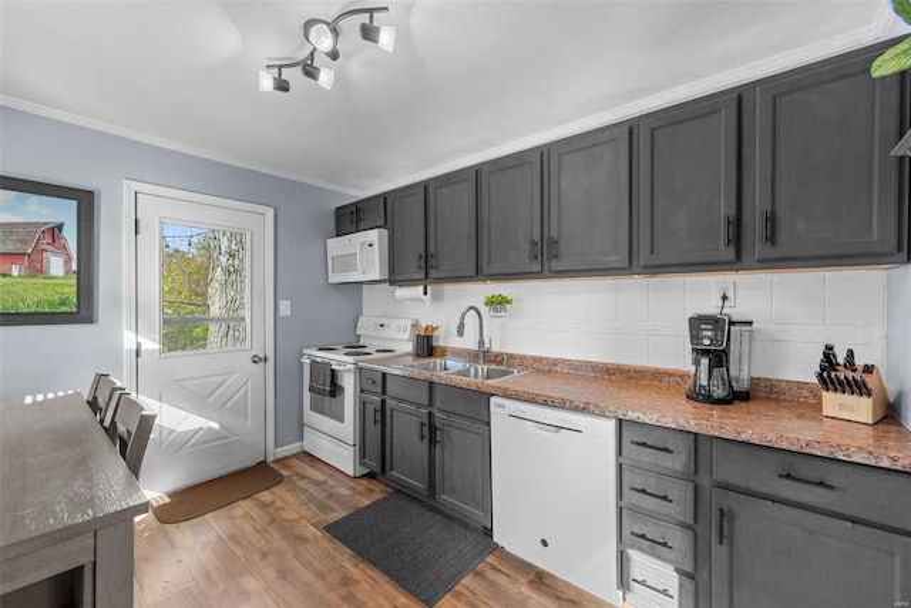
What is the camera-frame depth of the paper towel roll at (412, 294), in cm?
308.8
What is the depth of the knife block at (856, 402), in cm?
140.2
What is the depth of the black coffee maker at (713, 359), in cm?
170.0
